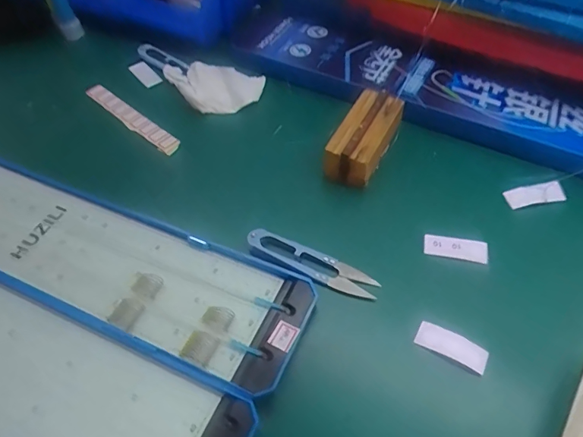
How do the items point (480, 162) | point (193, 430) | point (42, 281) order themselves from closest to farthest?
1. point (193, 430)
2. point (42, 281)
3. point (480, 162)

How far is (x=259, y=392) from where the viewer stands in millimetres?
276

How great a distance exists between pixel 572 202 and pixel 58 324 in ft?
1.32

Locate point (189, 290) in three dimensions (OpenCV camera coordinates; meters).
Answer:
(-0.073, 0.052, 0.325)

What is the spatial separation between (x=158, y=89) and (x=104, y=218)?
18.0cm

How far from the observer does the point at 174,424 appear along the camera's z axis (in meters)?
0.27

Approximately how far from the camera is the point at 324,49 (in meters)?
0.47

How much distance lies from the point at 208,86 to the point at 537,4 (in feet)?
0.98

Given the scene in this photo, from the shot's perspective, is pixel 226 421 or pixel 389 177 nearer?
pixel 226 421

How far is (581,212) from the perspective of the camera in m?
0.36

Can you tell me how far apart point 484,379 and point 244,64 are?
1.168 ft

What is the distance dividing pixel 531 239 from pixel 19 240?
411 millimetres

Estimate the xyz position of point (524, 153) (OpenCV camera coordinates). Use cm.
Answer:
(19.8, -5.5, 38.8)

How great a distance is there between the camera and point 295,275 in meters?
0.33

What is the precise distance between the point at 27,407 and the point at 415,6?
449 millimetres

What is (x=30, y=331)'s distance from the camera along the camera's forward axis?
0.31m

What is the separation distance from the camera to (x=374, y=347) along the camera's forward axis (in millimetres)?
318

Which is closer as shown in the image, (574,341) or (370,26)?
(574,341)

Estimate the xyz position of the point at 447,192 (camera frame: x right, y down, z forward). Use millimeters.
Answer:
(133, -22, 389)

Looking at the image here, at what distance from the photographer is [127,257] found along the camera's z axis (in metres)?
0.35

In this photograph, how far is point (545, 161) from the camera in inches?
15.11

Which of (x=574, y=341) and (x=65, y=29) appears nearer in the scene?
(x=574, y=341)

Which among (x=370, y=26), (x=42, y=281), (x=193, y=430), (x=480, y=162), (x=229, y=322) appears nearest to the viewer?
(x=193, y=430)
